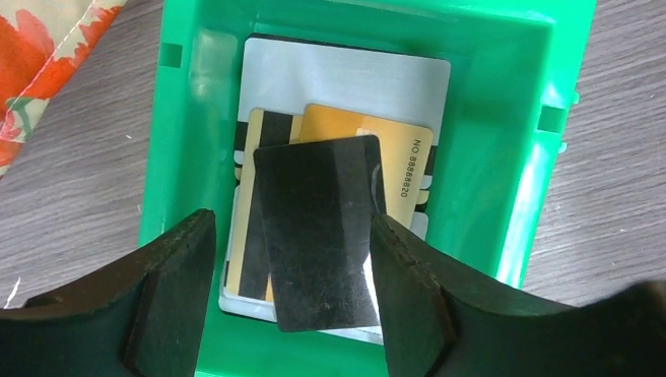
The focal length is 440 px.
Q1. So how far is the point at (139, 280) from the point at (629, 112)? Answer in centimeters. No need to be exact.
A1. 21 centimetres

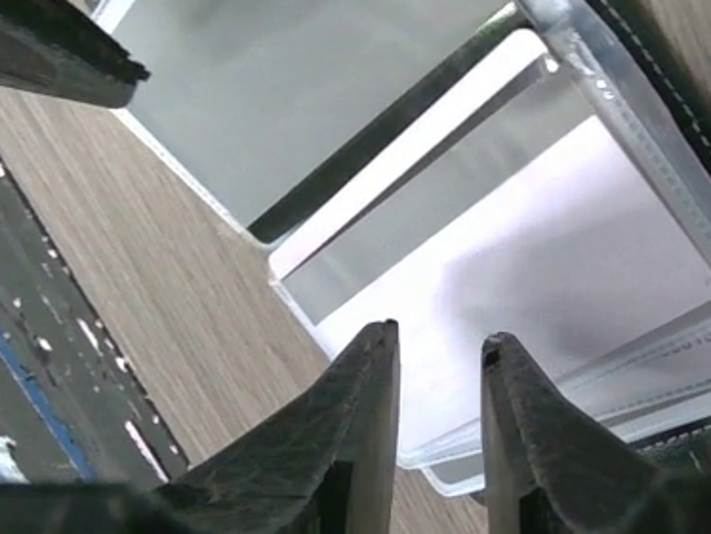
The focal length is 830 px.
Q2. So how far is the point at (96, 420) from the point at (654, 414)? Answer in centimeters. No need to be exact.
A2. 22 centimetres

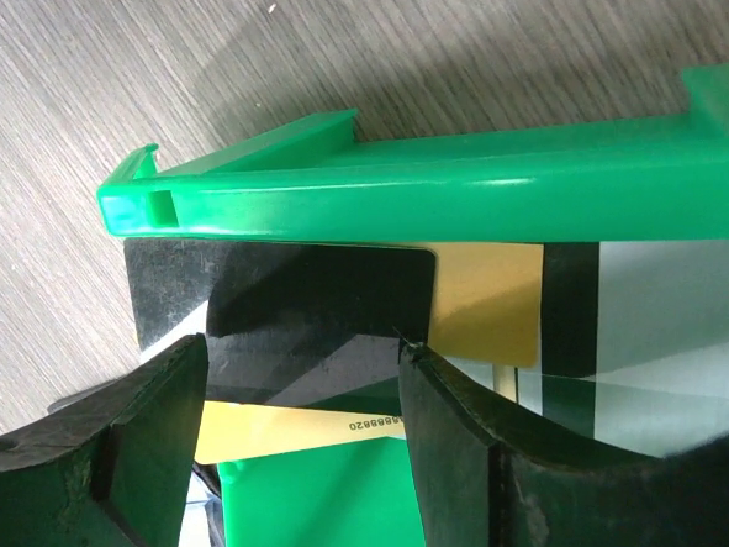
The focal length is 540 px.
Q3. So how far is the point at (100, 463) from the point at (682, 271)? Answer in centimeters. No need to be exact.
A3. 12 centimetres

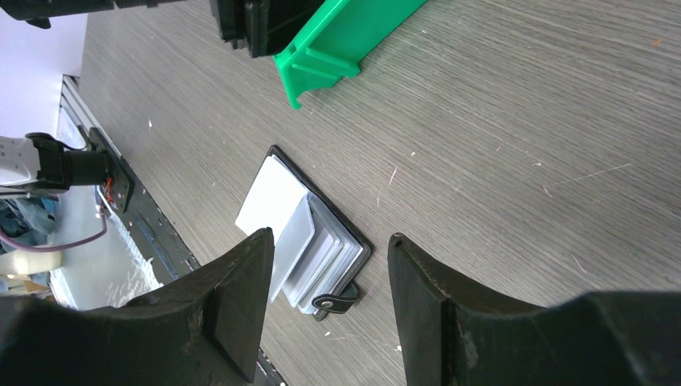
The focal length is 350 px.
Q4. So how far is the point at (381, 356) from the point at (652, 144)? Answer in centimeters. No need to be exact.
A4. 24 centimetres

